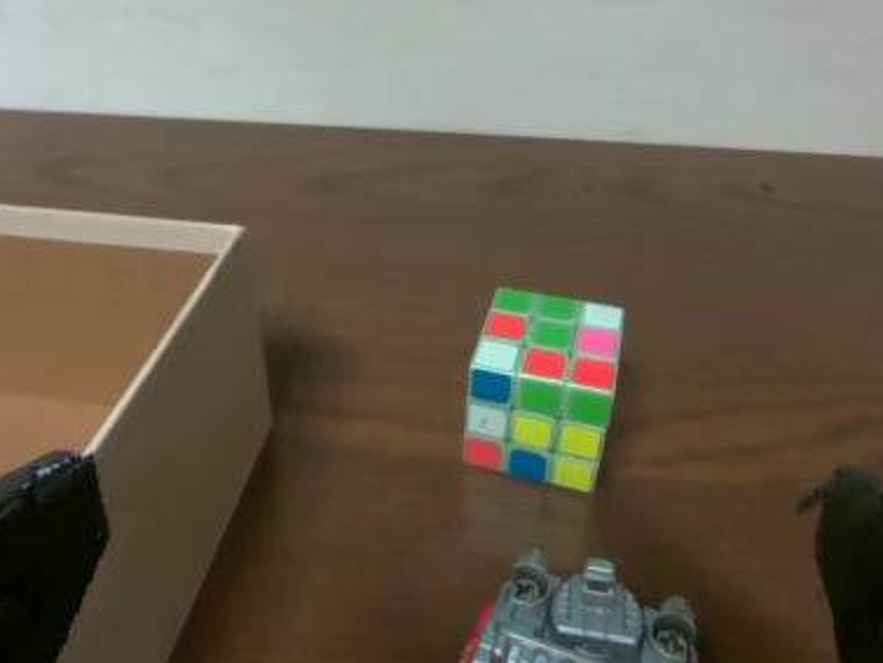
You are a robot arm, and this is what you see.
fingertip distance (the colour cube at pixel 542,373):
0.193 m
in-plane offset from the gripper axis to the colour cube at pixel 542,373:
right 0.033 m / down 0.091 m
